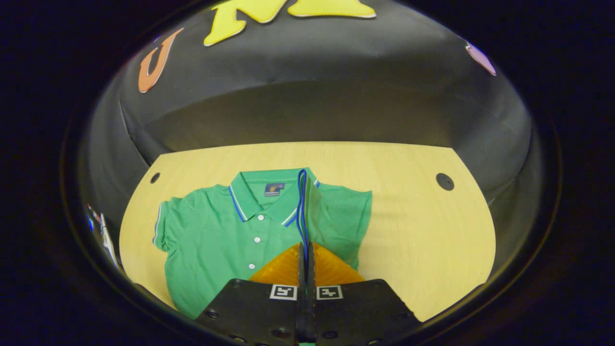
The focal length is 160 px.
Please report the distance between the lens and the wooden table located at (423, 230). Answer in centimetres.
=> about 19.2 cm
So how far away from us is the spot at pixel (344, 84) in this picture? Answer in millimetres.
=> about 225 mm
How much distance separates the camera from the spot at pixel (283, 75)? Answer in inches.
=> about 8.5 in
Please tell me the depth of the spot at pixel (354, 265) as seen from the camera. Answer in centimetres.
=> about 17.2 cm
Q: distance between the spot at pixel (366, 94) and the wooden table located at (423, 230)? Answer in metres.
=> about 0.295 m
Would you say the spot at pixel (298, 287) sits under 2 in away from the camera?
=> no
